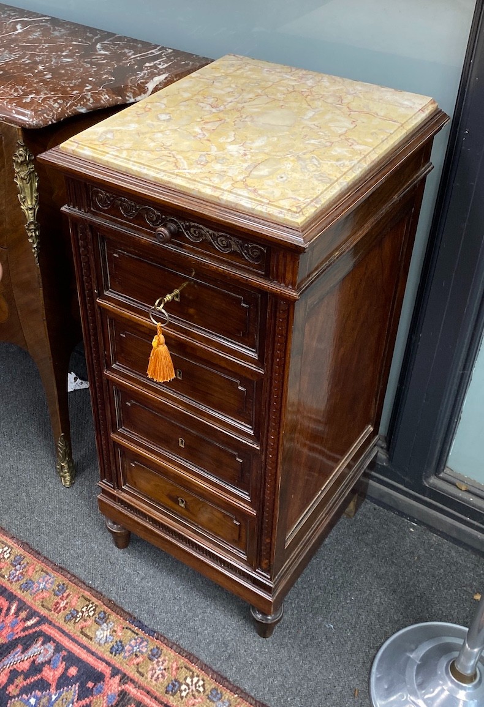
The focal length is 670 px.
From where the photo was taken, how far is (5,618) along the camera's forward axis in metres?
1.25

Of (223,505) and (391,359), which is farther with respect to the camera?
(391,359)

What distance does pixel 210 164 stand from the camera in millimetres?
803

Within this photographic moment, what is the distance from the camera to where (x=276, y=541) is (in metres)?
1.05

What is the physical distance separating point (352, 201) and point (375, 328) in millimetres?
378

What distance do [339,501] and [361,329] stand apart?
1.26 feet

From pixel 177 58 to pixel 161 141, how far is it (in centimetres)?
43

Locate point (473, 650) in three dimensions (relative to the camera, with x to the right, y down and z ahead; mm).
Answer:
(382, 491, 1103)

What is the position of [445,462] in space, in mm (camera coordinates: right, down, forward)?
(424, 227, 1390)

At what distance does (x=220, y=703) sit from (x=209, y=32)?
3.90 ft

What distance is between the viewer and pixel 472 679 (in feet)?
3.76

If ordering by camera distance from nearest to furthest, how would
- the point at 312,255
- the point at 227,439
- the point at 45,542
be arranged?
the point at 312,255 < the point at 227,439 < the point at 45,542

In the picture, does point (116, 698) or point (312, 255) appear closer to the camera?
point (312, 255)

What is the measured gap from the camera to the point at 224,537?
1129mm

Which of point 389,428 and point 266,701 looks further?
point 389,428

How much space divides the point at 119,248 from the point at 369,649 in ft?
2.79

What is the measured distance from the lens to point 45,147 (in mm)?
1065

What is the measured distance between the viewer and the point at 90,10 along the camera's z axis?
1336mm

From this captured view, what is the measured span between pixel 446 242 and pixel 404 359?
0.27 m

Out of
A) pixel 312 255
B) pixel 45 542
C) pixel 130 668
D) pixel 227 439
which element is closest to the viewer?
pixel 312 255

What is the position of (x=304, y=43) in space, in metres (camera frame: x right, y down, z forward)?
(0.11, -0.53, 1.13)

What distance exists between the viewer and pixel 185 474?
3.57ft

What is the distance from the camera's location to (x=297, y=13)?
111 centimetres
